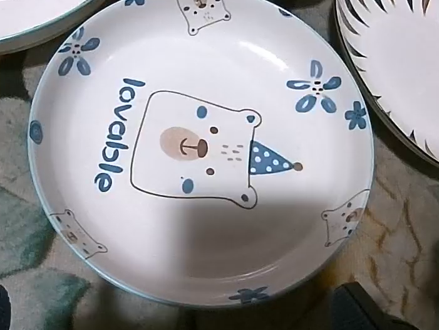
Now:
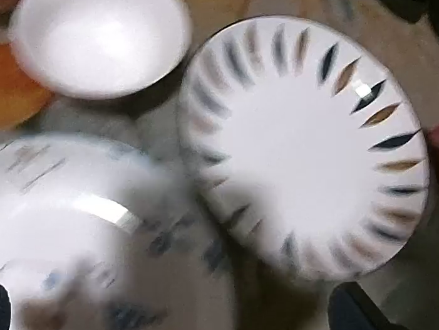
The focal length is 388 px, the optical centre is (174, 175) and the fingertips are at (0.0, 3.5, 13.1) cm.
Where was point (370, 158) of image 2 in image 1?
out of view
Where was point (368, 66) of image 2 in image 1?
out of view
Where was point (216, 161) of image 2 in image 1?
[357, 53]
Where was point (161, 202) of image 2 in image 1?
[316, 63]
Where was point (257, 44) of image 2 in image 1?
out of view
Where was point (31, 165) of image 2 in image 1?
[202, 12]
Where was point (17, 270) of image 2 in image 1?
[167, 99]
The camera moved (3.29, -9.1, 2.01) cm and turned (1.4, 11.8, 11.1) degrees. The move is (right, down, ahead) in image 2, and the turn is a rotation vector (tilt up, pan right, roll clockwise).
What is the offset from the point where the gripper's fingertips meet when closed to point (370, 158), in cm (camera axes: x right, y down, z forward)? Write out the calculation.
Match in image 1: out of view, so can't triangulate
Depth by eye: about 28.1 cm
Right of the camera: about 15.7 cm
Down from the camera: about -1.4 cm
From the fingertips = (right, down, depth) - fingertips = (15.7, -1.4, 28.1) - (0.0, 3.5, 13.1) = (15.7, -4.9, 15.0) cm
Between the fingers? no
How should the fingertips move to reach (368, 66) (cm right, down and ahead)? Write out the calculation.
Match in image 1: out of view, so can't triangulate
Depth by eye: about 28.8 cm
Right of the camera: about 16.4 cm
Down from the camera: about -9.2 cm
From the fingertips = (right, down, depth) - fingertips = (16.4, -9.2, 28.8) - (0.0, 3.5, 13.1) = (16.4, -12.7, 15.7) cm
Between the fingers? no
